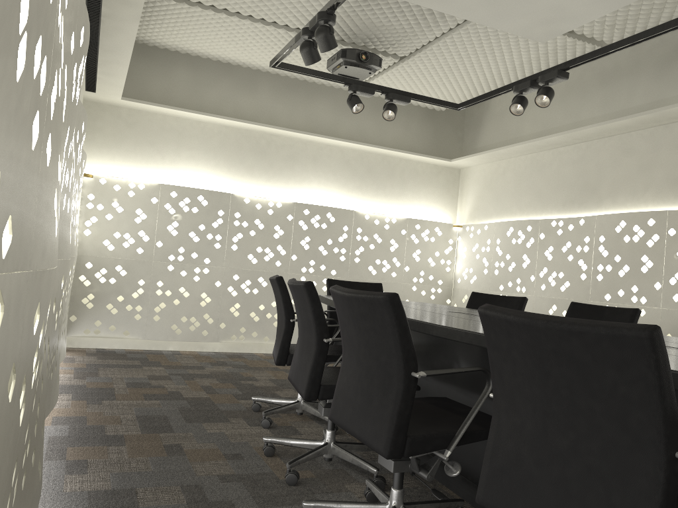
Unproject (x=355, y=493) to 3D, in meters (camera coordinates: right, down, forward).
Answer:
(0.06, 0.87, 2.14)

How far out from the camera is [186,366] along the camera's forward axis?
4.40 m

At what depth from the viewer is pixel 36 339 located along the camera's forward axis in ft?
3.09

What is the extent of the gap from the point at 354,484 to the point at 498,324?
1259mm

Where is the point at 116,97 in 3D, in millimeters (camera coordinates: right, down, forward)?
(-1753, -1235, 4633)

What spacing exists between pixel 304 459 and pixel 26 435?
4.16 feet

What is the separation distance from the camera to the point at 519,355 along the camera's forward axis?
121cm

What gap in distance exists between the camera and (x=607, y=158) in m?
4.48

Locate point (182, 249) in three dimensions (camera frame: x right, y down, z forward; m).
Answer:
(-1.36, -0.04, 5.11)

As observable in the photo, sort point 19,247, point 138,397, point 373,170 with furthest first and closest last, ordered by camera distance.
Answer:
1. point 373,170
2. point 138,397
3. point 19,247

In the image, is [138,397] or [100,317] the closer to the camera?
[138,397]

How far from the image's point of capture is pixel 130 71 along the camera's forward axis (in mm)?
4929

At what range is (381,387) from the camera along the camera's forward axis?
5.44 ft

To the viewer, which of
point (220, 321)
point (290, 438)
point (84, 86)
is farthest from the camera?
point (220, 321)

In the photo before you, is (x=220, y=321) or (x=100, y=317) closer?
(x=100, y=317)

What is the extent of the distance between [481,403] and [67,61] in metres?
1.35

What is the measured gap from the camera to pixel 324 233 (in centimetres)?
548

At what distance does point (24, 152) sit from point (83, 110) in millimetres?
2034

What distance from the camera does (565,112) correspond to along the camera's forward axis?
194 inches

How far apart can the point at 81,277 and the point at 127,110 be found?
56.8 inches

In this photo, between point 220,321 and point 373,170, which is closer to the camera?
point 220,321

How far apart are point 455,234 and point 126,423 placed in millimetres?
4088

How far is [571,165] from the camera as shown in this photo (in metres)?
4.81
